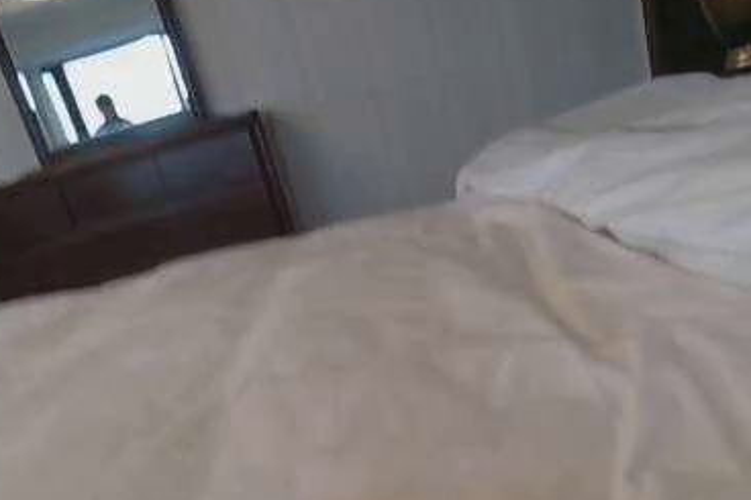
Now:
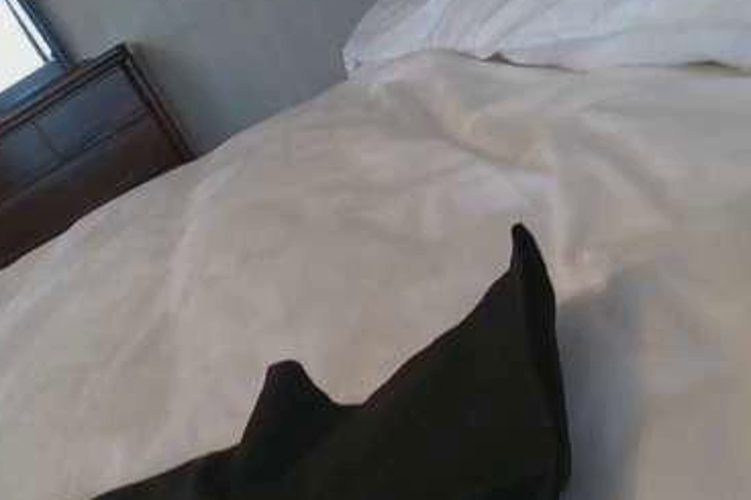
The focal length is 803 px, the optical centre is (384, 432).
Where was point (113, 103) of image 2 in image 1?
[232, 160]
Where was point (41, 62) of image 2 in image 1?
[178, 106]
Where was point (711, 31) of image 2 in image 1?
out of view
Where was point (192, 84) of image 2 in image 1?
[309, 160]
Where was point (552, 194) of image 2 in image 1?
[627, 399]
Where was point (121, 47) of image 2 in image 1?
[253, 113]
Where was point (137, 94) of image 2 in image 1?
[256, 158]
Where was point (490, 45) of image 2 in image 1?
[600, 219]
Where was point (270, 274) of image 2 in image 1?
[331, 392]
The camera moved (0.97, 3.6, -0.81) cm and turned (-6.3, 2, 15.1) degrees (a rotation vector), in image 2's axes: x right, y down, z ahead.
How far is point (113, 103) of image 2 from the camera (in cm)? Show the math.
In image 1: (232, 160)
Lens distortion: small
With the camera's turn undone = (232, 160) rotated by (6.3, -2, -15.1) degrees = (115, 112)
Parallax in y = 112 − 103 = 9 px, too small to triangulate
Depth ≈ 267.7 cm
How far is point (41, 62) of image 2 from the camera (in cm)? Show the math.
In image 1: (178, 106)
Lens distortion: small
With the camera's turn undone = (178, 106) rotated by (6.3, -2, -15.1) degrees = (42, 69)
Parallax in y = 69 − 62 = 7 px, too small to triangulate
Depth ≈ 295.2 cm
